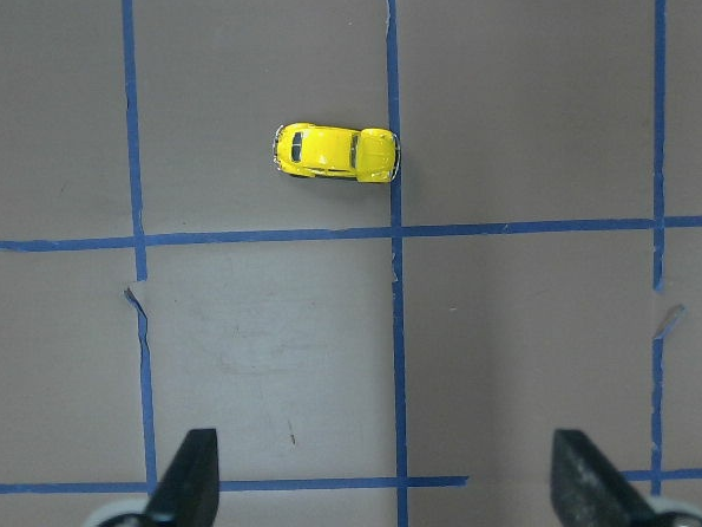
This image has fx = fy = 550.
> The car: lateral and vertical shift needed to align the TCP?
left by 0.013 m / up by 0.102 m
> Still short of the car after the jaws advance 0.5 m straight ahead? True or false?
false
